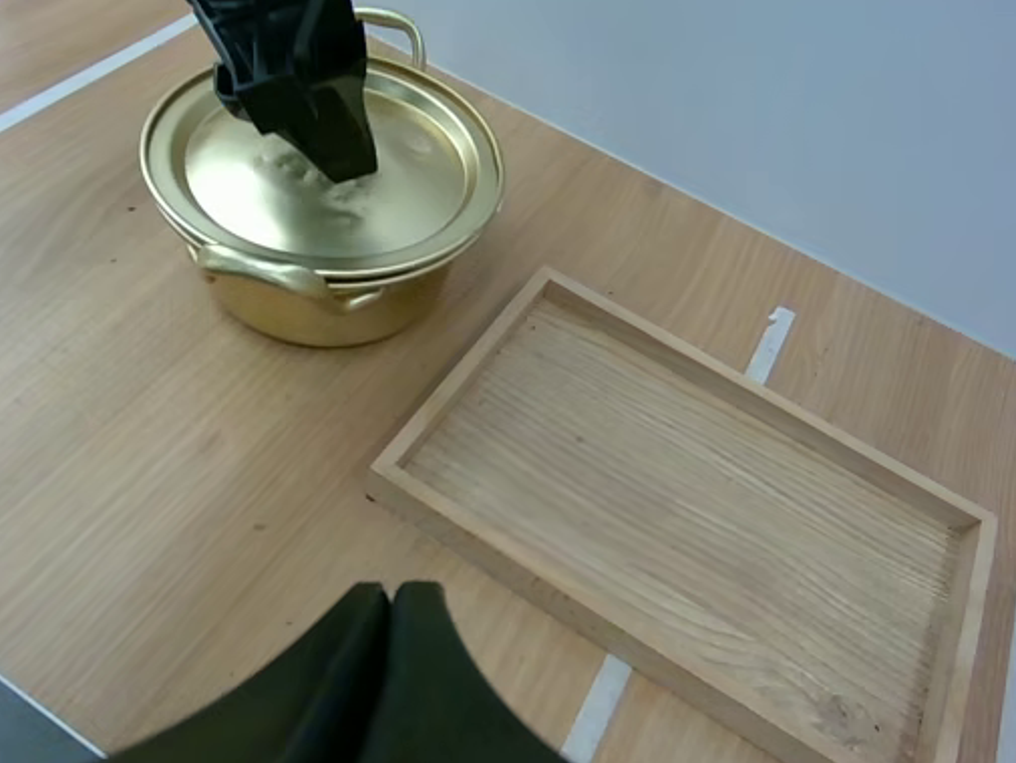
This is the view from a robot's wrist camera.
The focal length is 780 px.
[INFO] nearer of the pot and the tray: The pot
